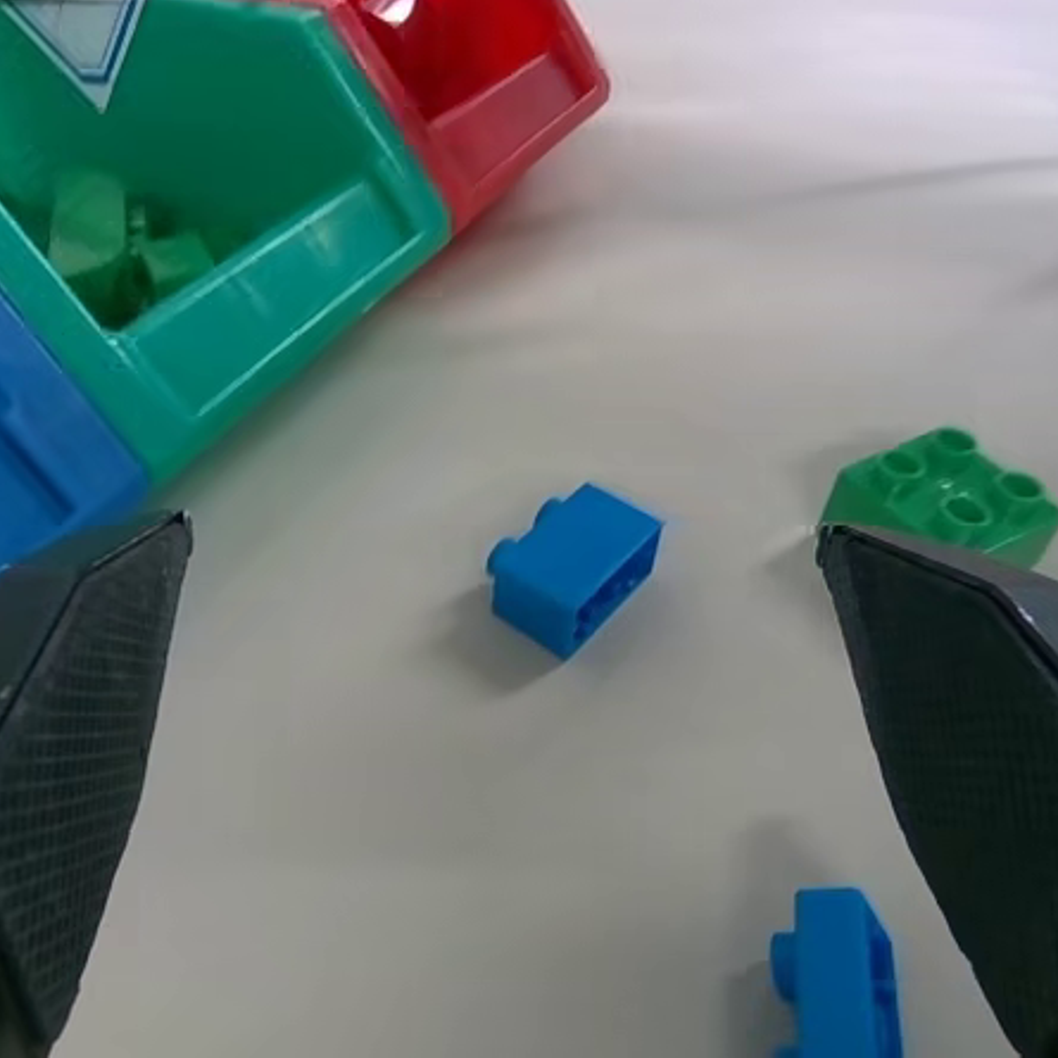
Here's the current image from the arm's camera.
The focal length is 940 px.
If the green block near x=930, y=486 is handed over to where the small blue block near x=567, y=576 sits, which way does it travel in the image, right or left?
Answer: Left.
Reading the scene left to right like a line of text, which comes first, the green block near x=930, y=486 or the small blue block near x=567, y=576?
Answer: The small blue block.
